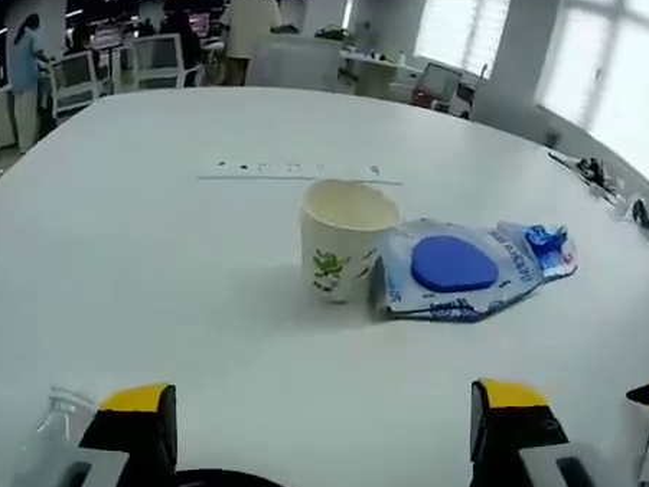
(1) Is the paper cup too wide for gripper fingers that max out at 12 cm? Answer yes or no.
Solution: No.
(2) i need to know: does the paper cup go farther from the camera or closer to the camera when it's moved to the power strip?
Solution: farther
